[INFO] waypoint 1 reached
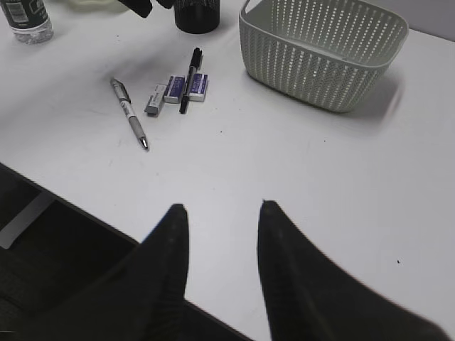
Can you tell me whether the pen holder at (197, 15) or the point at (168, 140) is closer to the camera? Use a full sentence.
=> In the comparison between the pen holder at (197, 15) and the point at (168, 140), the closer to the camera is the point at (168, 140).
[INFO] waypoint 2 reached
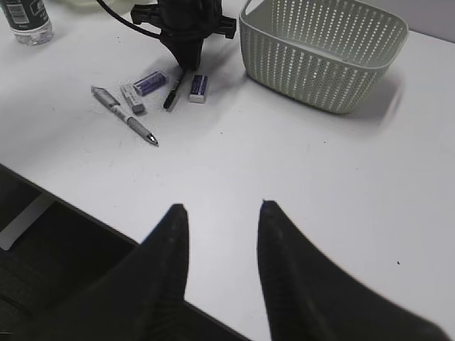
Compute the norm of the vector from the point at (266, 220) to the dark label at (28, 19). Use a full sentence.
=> The distance from the point at (266, 220) to the dark label at (28, 19) is 55.9 centimeters.
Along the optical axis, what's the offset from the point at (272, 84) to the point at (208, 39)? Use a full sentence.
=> Subtracting the depth of the point at (272, 84) from that of the point at (208, 39) gives 8.5 centimeters.
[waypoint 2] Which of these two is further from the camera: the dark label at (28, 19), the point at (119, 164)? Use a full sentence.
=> Ranking the dark label at (28, 19) and the point at (119, 164) by depth, the farther comes out as the dark label at (28, 19).
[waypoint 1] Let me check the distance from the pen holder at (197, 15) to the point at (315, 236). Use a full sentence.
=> The estimated distance from the point at (315, 236) to the pen holder at (197, 15) is 39.2 centimeters.
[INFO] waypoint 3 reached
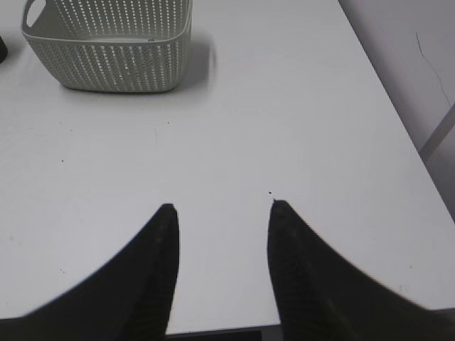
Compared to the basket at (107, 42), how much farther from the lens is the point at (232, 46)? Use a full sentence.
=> The camera's distance to the point at (232, 46) is greater than its distance to the basket at (107, 42) by 15.2 centimeters.
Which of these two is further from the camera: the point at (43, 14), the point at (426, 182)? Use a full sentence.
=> Checking the point at (43, 14) against the point at (426, 182), the farther from the camera turns out to be the point at (43, 14).
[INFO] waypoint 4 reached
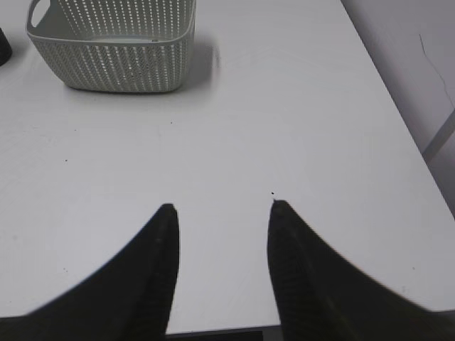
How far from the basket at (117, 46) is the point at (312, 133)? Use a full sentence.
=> distance from the point at (312, 133) to the basket at (117, 46) is roughly 25.7 centimeters
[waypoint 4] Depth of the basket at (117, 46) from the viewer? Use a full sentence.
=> The distance between the lens and the basket at (117, 46) is 40.9 centimeters.
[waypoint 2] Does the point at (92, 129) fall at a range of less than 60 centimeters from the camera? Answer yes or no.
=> yes
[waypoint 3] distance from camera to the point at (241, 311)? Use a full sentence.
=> The distance from the camera to the point at (241, 311) is 31.4 centimeters.
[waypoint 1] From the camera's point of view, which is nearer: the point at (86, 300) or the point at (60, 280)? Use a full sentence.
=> Between the point at (86, 300) and the point at (60, 280), the one that comes first in depth is the point at (86, 300).
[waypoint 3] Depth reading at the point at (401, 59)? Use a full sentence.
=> The photo places the point at (401, 59) at a depth of 51.2 centimeters.
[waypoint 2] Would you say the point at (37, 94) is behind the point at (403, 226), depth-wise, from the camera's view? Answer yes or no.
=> yes
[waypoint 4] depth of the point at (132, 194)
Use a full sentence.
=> The point at (132, 194) lies at roughly 38.5 centimeters from the camera.
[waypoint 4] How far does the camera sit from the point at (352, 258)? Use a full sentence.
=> The range from the camera to the point at (352, 258) is 34.4 centimeters.
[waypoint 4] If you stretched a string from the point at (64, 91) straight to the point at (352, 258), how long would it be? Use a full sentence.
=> The distance separating the point at (64, 91) and the point at (352, 258) is roughly 42.5 centimeters.
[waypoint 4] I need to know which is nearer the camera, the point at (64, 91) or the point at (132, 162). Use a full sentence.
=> Between the point at (64, 91) and the point at (132, 162), the lens is nearest to the point at (132, 162).
